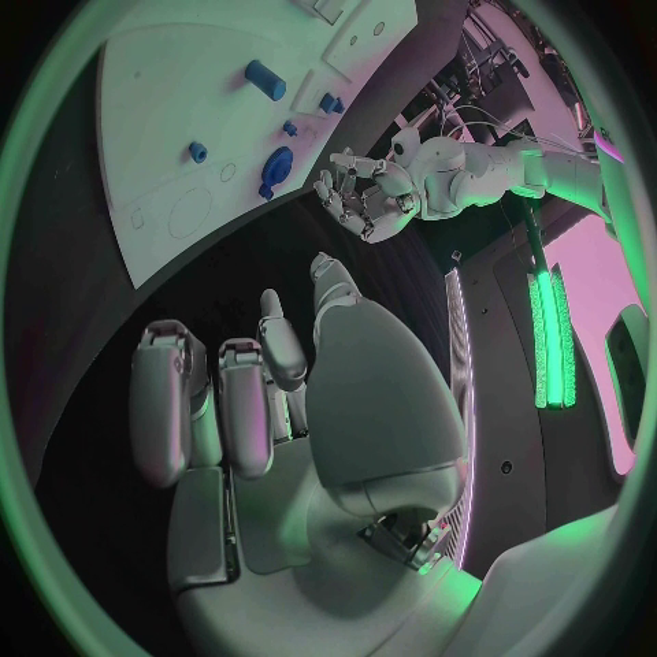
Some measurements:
Guess how far the point at (453, 377) is from the lens. Measure in meters.

1.886 m.

What distance is there between the point at (237, 145) and the gear at pixel (274, 167)? Measure in meters.

0.090 m.

Depth of the gear at pixel (274, 167) from the viewer? Measure in meters.

0.248 m.

